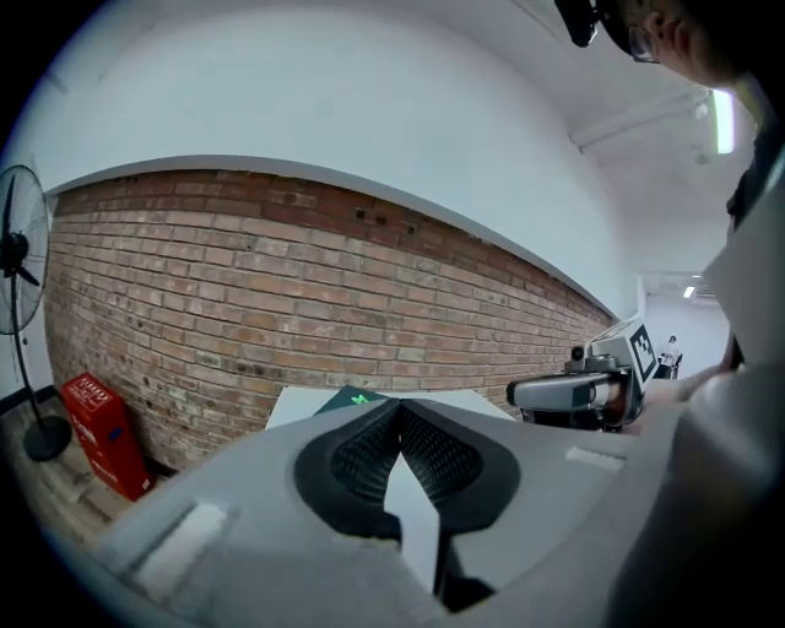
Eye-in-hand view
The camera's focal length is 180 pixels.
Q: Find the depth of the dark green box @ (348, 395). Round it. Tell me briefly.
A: About 49 centimeters.
